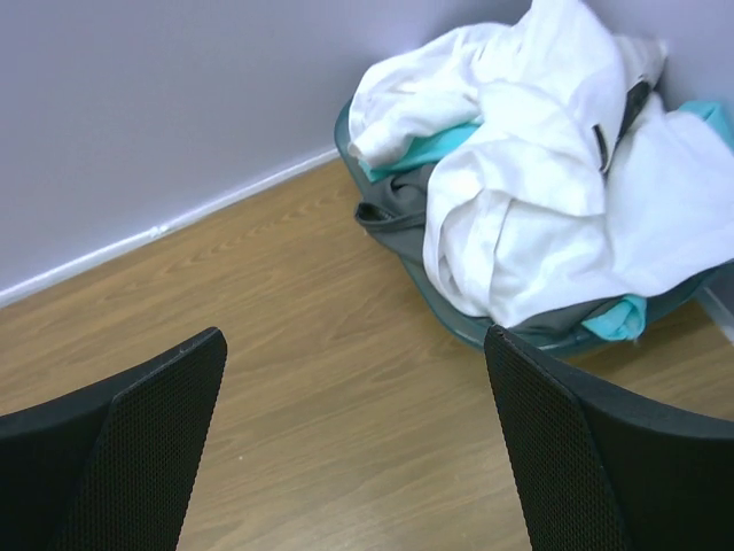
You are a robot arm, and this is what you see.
### Tell me the distance between the camera and the point at 296,183. Answer in cm.
58.4 cm, roughly.

### Tell me the distance between the camera and the point at 665,510. Answer in cm.
6.0 cm, roughly.

### Tell me the distance between the camera and the point at 171,427. Answer in cm.
11.0 cm, roughly.

### Tell me the distance between the camera and the point at 656,272. Answer in cm.
29.7 cm, roughly.

### Tell me the distance between the camera and the point at 289,69. Answer in cm.
50.2 cm, roughly.

### Tell me the distance between the camera and the point at 193,435. Answer in cm.
12.3 cm, roughly.

